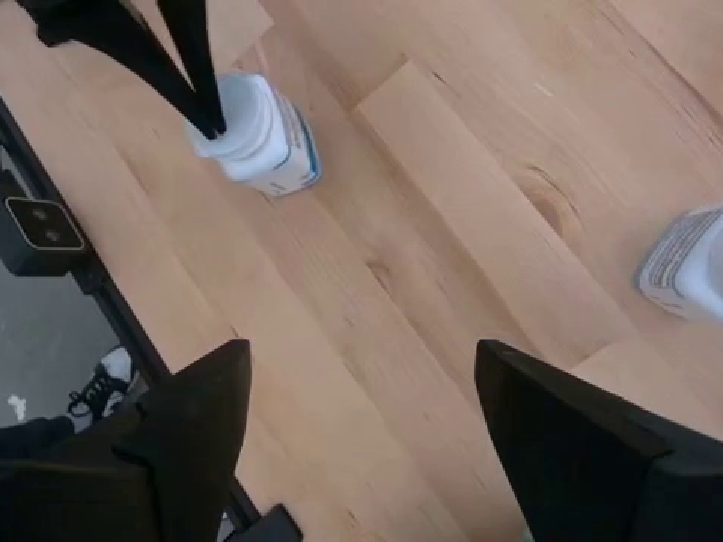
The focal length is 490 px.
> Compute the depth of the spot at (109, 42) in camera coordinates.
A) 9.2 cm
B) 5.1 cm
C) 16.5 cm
C
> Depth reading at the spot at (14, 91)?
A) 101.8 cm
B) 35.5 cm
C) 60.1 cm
B
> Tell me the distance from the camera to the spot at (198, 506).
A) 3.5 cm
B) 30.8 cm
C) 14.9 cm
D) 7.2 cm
D
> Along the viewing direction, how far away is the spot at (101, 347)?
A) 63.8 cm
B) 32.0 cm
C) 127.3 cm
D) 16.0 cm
C
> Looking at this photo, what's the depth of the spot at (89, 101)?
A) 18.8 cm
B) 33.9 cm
B
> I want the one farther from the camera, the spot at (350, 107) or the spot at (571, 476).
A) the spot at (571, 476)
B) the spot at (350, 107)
B
